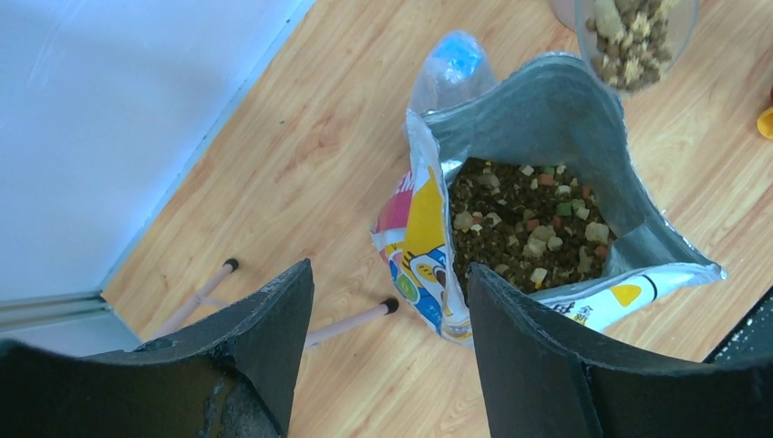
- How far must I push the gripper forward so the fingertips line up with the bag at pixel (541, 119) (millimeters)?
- For the fingertips to be even with the bag at pixel (541, 119), the arm must advance 193 millimeters.
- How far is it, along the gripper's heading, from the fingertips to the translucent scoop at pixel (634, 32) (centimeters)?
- Depth-wise, along the approach, the translucent scoop at pixel (634, 32) lies in front of the fingers by 11.2 centimeters.
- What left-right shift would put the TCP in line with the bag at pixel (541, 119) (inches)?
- The left/right gap between the gripper fingers and the bag at pixel (541, 119) measures 4.9 inches right.
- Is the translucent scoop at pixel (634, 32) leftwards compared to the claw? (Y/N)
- N
